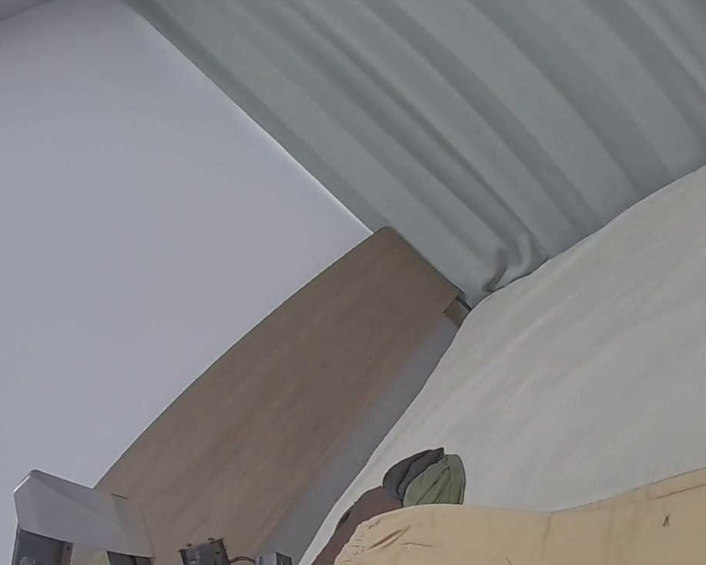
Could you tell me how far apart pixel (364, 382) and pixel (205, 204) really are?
31.9 in
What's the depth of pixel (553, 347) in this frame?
24.8 in
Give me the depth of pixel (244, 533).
33.8 in
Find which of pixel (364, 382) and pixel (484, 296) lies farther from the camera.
Pixel (484, 296)
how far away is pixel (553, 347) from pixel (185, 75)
72.2 in
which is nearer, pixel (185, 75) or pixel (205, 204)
Pixel (205, 204)
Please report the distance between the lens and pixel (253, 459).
38.3 in
